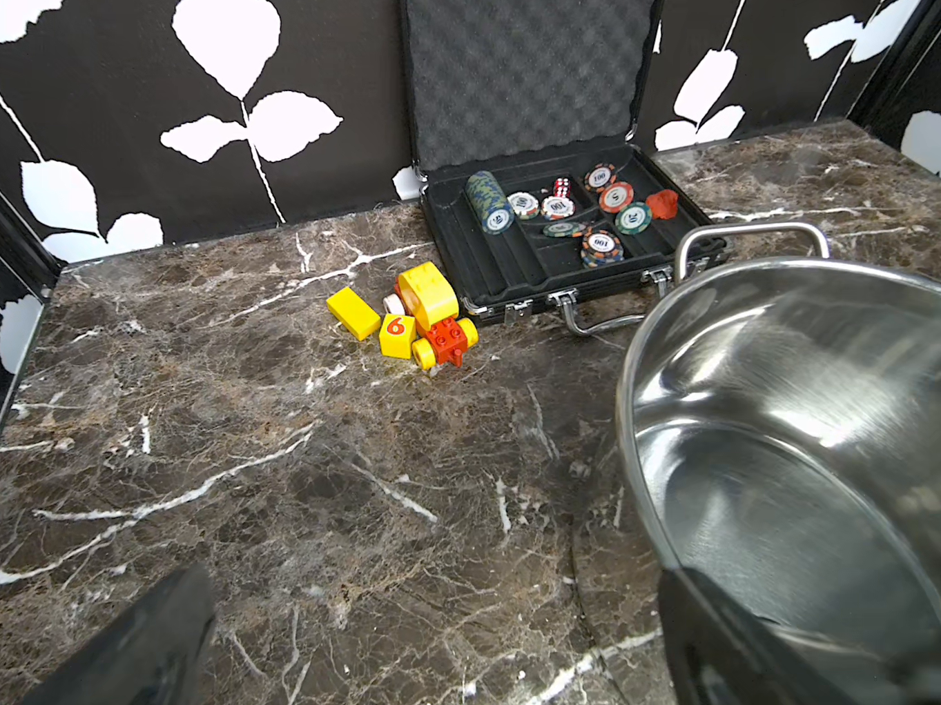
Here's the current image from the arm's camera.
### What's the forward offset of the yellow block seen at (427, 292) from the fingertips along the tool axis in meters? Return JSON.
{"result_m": 0.326}

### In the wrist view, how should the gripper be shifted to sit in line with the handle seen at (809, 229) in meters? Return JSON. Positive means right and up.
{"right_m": 0.244, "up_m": 0.004}

